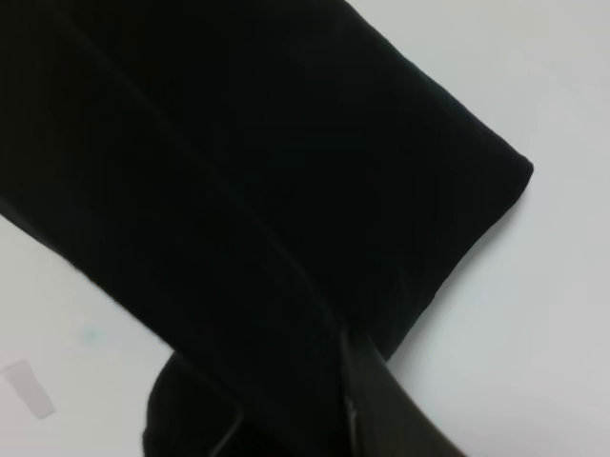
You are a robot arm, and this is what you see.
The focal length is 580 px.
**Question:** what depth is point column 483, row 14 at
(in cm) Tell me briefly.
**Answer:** Estimated at 29.3 cm.

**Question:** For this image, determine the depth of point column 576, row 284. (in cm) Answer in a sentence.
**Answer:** That's 31.6 cm.

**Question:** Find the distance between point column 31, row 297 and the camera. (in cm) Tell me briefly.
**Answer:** Somewhere near 26.3 cm.

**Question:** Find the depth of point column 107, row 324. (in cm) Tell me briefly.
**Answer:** Looks like 27.0 cm.

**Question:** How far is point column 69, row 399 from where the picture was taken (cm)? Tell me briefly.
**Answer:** Around 26.8 cm.

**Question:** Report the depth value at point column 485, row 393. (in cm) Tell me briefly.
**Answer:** 31.1 cm, roughly.

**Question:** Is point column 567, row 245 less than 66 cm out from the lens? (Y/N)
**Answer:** Y

